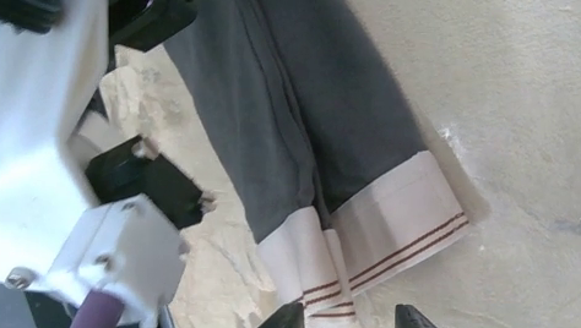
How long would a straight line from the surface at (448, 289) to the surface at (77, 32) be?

16.7 cm

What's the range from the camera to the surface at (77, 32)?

11.9 cm

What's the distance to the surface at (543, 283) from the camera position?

19.2 cm

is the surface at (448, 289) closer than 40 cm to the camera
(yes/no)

yes

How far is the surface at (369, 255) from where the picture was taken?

22.3 cm

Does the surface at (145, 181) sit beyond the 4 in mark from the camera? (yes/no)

yes

